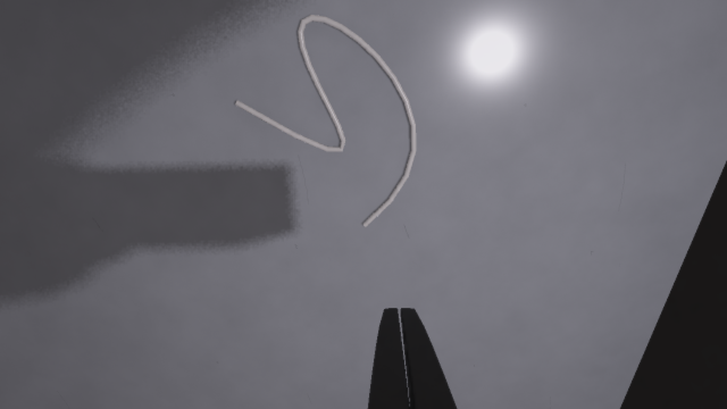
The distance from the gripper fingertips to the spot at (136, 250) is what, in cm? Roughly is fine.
approximately 31 centimeters

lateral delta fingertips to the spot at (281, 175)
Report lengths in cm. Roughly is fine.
9 centimeters to the left

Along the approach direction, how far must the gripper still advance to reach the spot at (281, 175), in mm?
approximately 195 millimeters

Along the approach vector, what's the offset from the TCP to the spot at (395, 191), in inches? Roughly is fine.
approximately 8 inches

